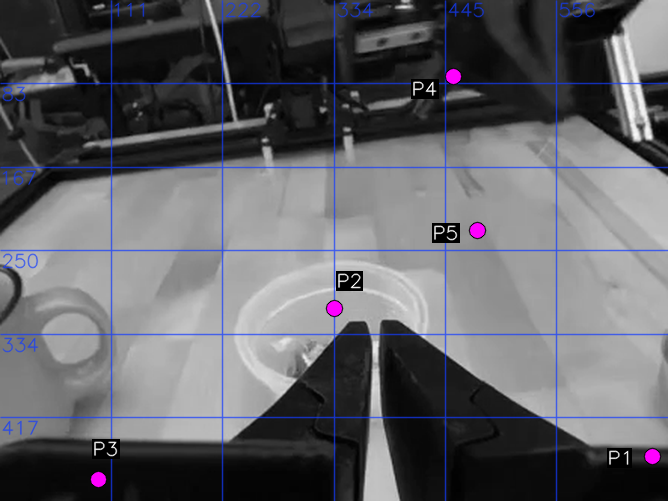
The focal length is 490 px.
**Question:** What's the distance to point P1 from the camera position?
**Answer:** 3.5 cm.

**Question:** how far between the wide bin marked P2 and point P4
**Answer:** 16.1 cm.

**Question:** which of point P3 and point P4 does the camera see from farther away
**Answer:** Point P4.

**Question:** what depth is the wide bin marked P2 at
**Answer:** 31.8 cm.

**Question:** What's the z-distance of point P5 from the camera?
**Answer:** 43.7 cm.

